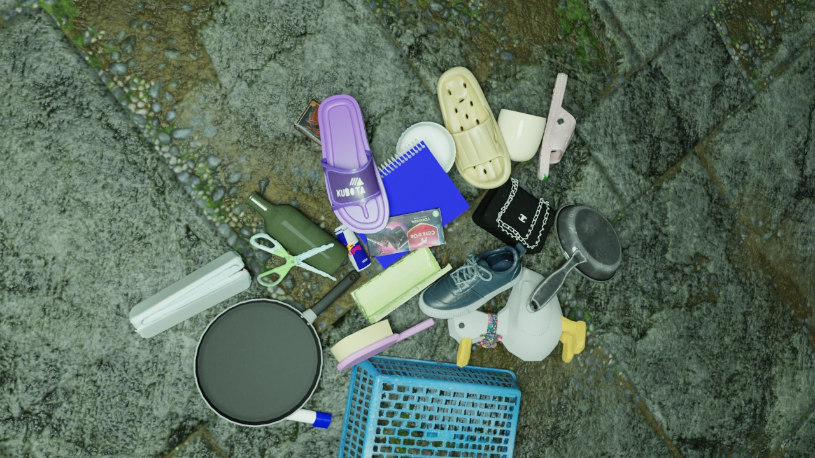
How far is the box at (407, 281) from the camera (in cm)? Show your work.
Edges: (367, 319), (450, 263)
Actual span: about 19.7 cm
Span in pixels = sqrt((450 - 367)^2 + (319 - 263)^2) = 100 px
Focal length: about 580 px
Distance from the camera = focal length * actual span / span in pixels = 580 * 19.7 / 100 = 114.3 cm
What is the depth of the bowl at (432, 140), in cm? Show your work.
Edges: (399, 137), (455, 156)
Actual span: about 11.9 cm
Span in pixels = sqrt((455 - 399)^2 + (156 - 137)^2) = 59 px
Distance from the camera = focal length * actual span / span in pixels = 580 * 11.9 / 59 = 117.0 cm
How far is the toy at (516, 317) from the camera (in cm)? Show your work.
Edges: (447, 322), (585, 323)
Actual span: about 28.2 cm
Span in pixels = sqrt((585 - 447)^2 + (323 - 322)^2) = 138 px
Distance from the camera = focal length * actual span / span in pixels = 580 * 28.2 / 138 = 118.5 cm
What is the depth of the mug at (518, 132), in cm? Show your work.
Edges: (521, 112), (521, 162)
Actual span: about 10.5 cm
Span in pixels = 162 - 112 = 50 px
Distance from the camera = focal length * actual span / span in pixels = 580 * 10.5 / 50 = 121.8 cm
